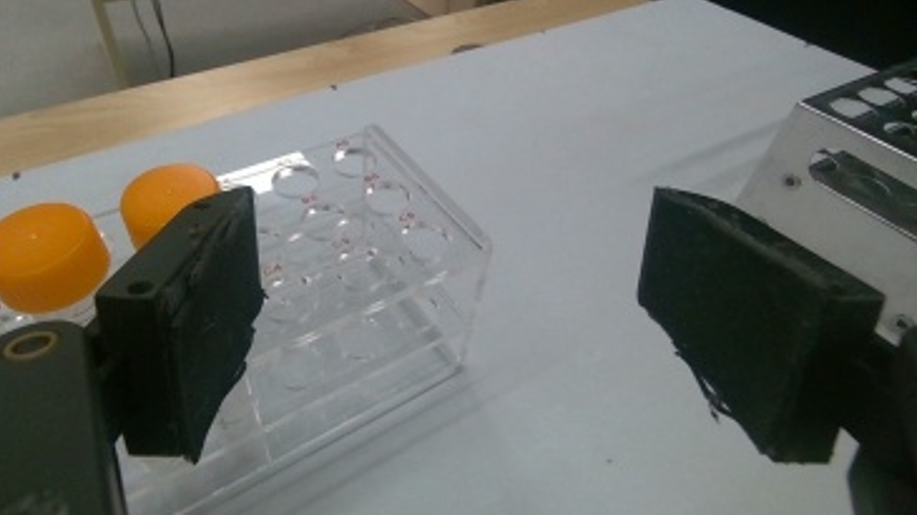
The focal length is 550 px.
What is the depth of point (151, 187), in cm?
11.1
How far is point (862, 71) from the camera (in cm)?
43.4
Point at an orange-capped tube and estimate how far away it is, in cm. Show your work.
Pixel: (174, 184)
Edge pixels: (124, 222), (200, 168)
Apparent size = sqrt((200 - 124)^2 + (222 - 168)^2) = 93 px
Actual size ≈ 1.9 cm
Depth = focal length * actual size / apparent size = 550 * 1.9 / 93 = 11.2 cm
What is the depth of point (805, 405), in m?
0.068
